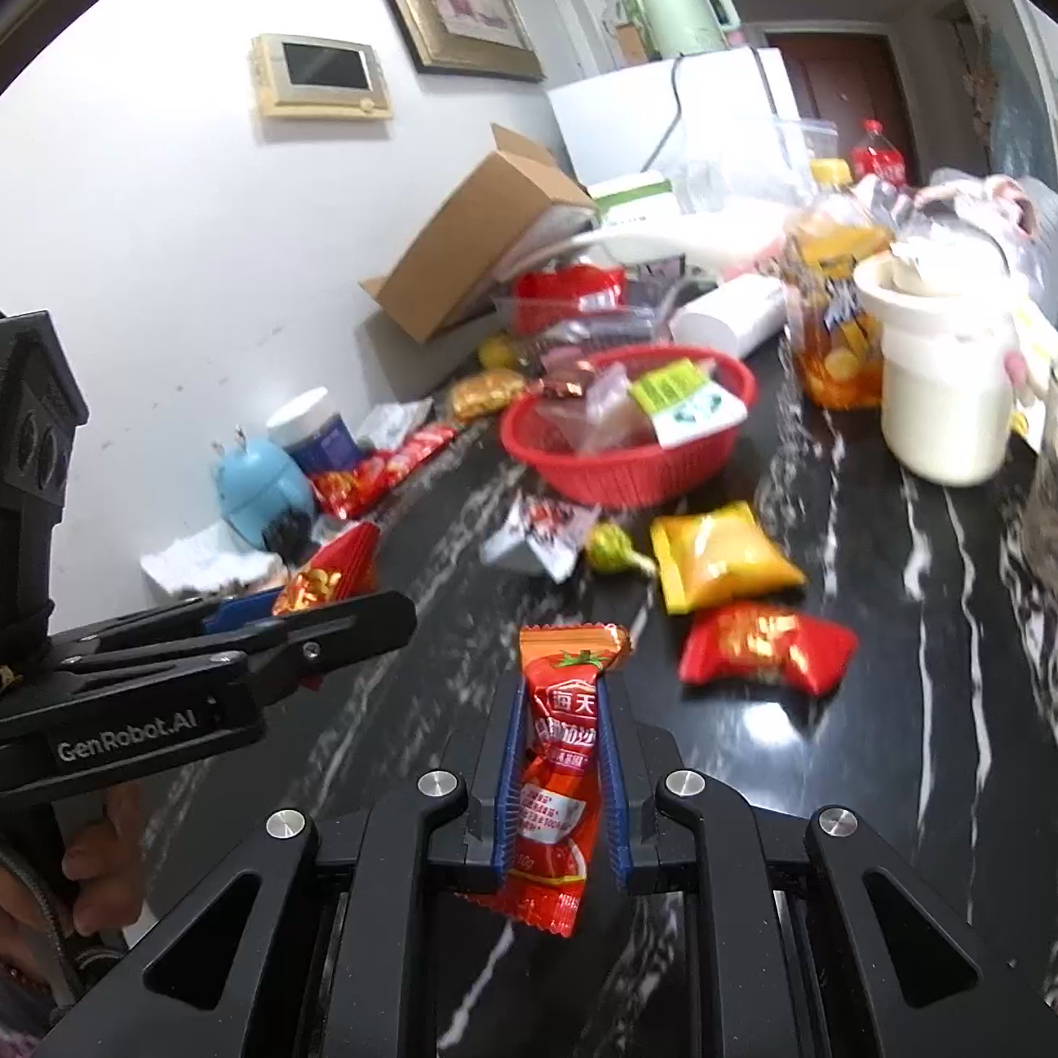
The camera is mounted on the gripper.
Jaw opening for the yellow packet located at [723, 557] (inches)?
That'd be about 2.5 inches.
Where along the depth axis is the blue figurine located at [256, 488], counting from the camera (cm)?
The blue figurine located at [256, 488] sits about 38.8 centimetres away.
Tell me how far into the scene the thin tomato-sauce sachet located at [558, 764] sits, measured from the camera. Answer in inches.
Looks like 4.1 inches.
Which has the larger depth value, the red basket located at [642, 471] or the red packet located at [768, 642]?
The red basket is deeper.
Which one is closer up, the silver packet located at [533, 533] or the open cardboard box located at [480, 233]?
That would be the silver packet.
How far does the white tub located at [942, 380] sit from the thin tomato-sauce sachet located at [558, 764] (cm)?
It comes to 28.0 centimetres.
